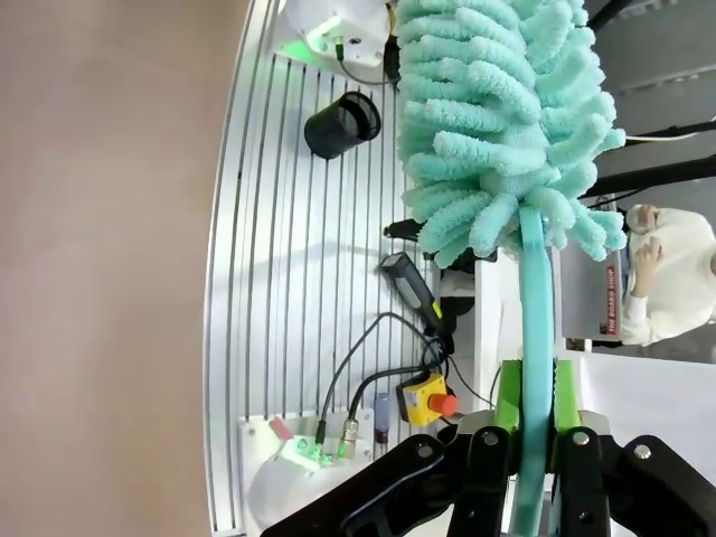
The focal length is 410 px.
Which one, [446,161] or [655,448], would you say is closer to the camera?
[655,448]

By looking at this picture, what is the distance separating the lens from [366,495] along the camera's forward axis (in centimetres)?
8.6

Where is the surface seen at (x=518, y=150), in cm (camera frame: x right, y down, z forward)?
(5.4, -4.1, 12.4)

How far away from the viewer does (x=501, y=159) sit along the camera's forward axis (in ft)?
0.404

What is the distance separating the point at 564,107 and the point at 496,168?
42mm

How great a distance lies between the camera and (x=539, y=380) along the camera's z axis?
4.48 inches

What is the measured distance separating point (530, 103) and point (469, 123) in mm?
24

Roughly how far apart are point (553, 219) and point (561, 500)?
88 millimetres

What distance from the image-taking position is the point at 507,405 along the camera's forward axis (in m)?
0.114

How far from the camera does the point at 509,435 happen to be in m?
0.098

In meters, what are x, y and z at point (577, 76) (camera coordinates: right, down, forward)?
(0.082, -0.074, 0.123)

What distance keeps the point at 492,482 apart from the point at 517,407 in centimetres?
3.6

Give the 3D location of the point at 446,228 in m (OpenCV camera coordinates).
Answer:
(0.032, -0.016, 0.141)

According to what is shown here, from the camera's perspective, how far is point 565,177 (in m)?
0.131

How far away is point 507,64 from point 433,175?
49 millimetres

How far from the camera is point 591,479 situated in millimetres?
77

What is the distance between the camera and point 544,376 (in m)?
0.114

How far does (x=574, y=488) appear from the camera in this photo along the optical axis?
0.076 meters

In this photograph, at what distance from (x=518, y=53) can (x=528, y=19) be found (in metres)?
0.019

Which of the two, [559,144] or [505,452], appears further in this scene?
[559,144]

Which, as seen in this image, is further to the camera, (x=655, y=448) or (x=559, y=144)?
(x=559, y=144)
